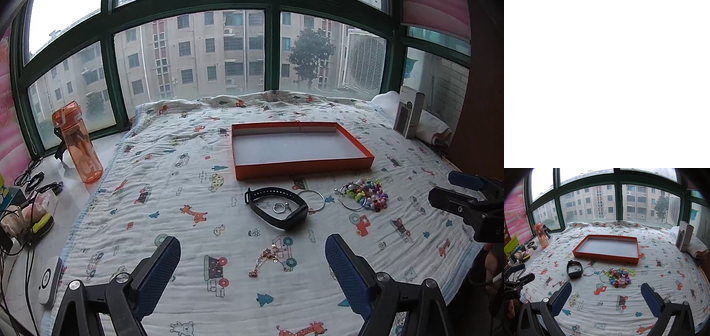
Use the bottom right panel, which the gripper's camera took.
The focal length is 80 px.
The image puts the empty orange tray at (605, 257) at a depth of 13.4 inches.
The image puts the spot at pixel (636, 284) at a depth of 9.5 inches.
The image puts the spot at pixel (602, 229) at a depth of 25.6 inches.
The image puts the spot at pixel (637, 304) at a depth of 7.2 inches.
